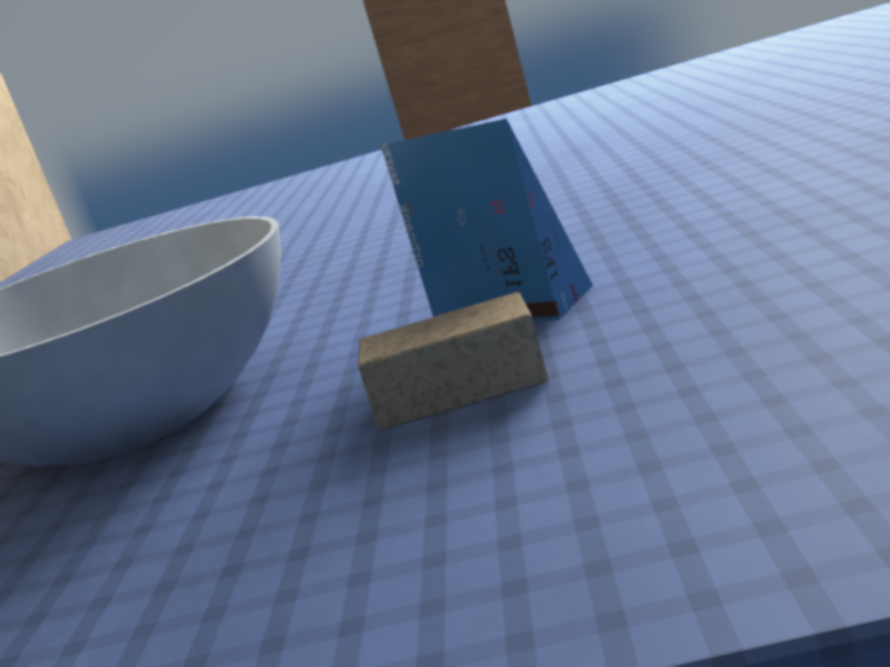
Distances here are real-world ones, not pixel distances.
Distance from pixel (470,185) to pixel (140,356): 149 millimeters
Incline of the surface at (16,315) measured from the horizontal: 70°
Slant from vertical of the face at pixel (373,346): 90°
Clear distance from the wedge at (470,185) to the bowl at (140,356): 54 millimeters
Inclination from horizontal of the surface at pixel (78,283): 75°
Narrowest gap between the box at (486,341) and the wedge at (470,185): 35 millimeters
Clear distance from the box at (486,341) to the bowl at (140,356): 53 millimeters
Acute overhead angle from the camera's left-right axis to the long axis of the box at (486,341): 4°
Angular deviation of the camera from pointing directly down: 72°
